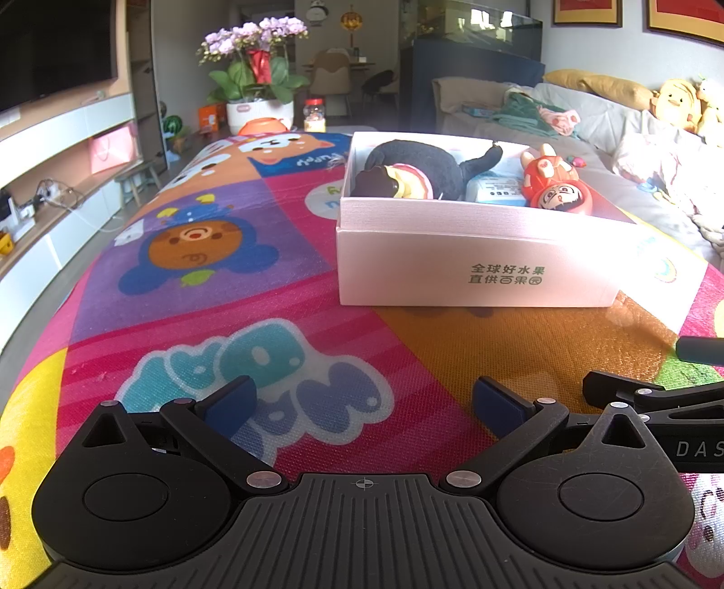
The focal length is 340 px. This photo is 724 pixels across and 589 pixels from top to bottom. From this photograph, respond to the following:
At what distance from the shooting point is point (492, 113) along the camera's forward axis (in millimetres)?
1411

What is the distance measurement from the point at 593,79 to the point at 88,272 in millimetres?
2023

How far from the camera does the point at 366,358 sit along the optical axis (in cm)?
17.0

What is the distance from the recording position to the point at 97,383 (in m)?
0.138

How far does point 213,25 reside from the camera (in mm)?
3031

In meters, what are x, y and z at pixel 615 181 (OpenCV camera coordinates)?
(0.771, -0.358, 0.773)

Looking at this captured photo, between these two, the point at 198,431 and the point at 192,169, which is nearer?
the point at 198,431

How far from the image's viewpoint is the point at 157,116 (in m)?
2.077

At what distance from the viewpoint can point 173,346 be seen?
0.554ft

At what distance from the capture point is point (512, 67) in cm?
168.7

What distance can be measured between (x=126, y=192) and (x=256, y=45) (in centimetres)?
142.7

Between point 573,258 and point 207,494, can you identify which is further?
point 573,258

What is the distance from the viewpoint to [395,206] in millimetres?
163

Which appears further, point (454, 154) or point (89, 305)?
point (454, 154)

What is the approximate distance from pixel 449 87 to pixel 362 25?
3554mm

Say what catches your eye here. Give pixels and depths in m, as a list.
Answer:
- light blue packet (496,188): 0.262 m
- bright cartoon play mat (190,317): 0.189 m
- black plush toy (421,163): 0.249 m
- pale pink cardboard box (475,267): 0.182 m

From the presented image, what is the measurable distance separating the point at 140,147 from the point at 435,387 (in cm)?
260.7

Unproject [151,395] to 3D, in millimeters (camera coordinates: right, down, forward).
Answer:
(-106, 49, 141)
